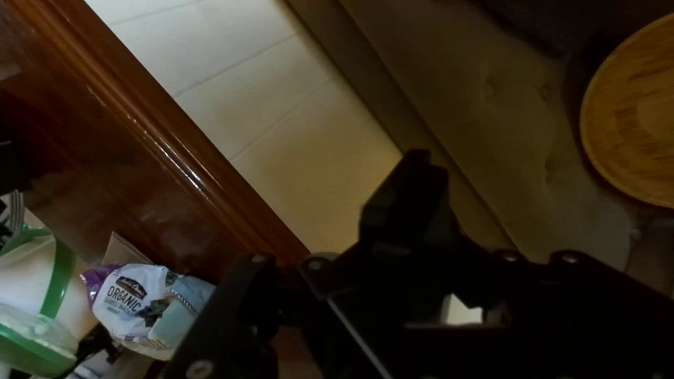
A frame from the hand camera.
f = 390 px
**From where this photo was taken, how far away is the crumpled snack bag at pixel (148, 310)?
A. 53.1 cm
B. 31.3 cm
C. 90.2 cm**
B. 31.3 cm

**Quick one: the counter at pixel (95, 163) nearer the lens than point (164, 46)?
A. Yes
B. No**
A. Yes

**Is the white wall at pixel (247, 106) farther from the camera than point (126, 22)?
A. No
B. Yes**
B. Yes

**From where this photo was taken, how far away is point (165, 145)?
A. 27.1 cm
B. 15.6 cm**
A. 27.1 cm

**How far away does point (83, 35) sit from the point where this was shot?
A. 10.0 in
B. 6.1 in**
A. 10.0 in

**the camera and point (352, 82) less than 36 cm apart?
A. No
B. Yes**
A. No

